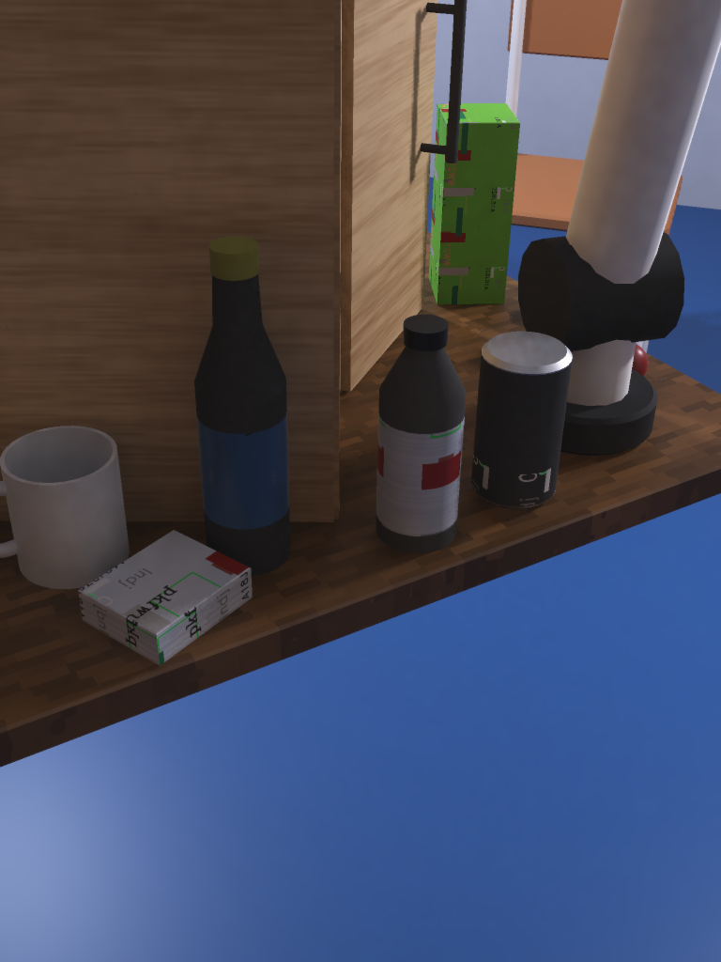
The Euclidean distance from the bottle near (242, 418) to pixel (426, 267) measures 60.6 centimetres.
In this image, the depth of the can near (520, 418) is roughly 81.7 centimetres.
Looking at pixel (419, 147) and the bottle near (242, 418), the one further back is pixel (419, 147).
From the look of it, the box near (165, 596) is 72.7 centimetres from the camera.
Between pixel (593, 418) and pixel (426, 267), the object deeper in the scene is pixel (426, 267).
The distance between the lens and pixel (362, 246) is 96.5 centimetres.
In this image, the depth of pixel (164, 562) is roughly 75.8 centimetres.
Seen from the camera, pixel (440, 99) lies at a depth of 384.9 centimetres.
